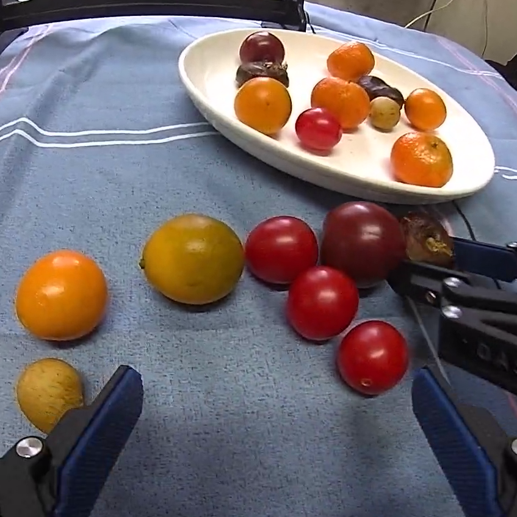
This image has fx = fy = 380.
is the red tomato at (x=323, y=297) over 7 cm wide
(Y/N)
N
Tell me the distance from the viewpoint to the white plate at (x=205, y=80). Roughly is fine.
26 cm
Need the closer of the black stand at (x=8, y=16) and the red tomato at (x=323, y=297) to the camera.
the red tomato
